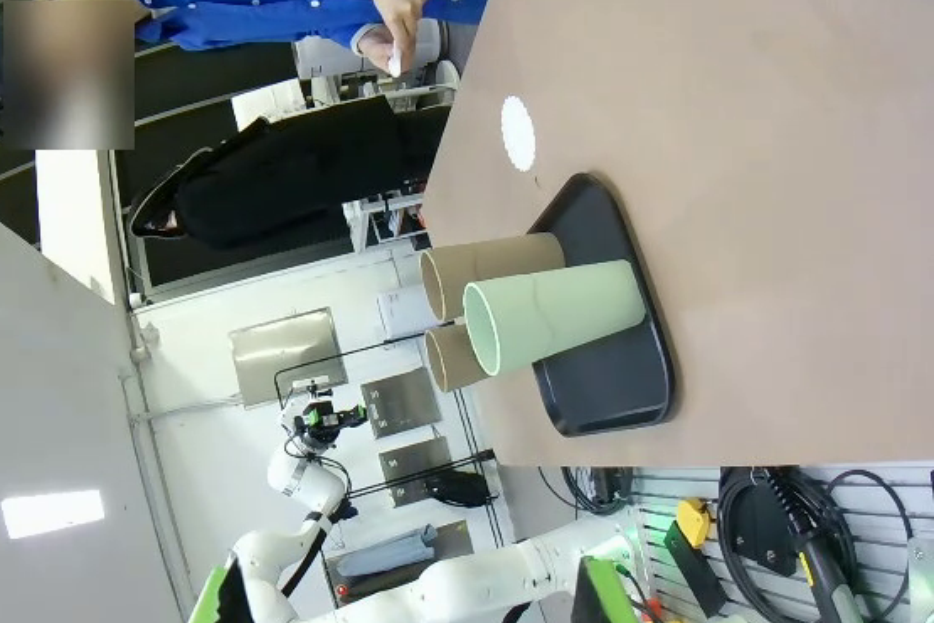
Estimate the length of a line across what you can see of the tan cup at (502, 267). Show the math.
Actual span ≈ 16.6 cm
Edge pixels: (427, 289), (561, 251)
Span in the image = sqrt((561 - 427)^2 + (289 - 251)^2) = 139 px
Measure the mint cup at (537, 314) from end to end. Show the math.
Actual span ≈ 16.8 cm
Edge pixels: (468, 332), (638, 290)
Span in the image = sqrt((638 - 468)^2 + (332 - 290)^2) = 175 px
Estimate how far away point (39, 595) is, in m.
2.163
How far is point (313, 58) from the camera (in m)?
2.864
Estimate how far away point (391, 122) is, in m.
2.469
